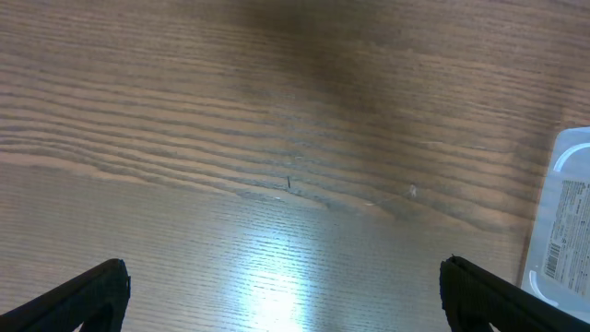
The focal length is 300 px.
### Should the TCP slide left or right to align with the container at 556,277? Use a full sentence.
Aligning the TCP with the container at 556,277 requires a shift to the right.

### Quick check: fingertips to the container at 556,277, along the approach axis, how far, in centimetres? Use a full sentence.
The gripper's remaining advance to be level with the container at 556,277 is 10.0 cm.

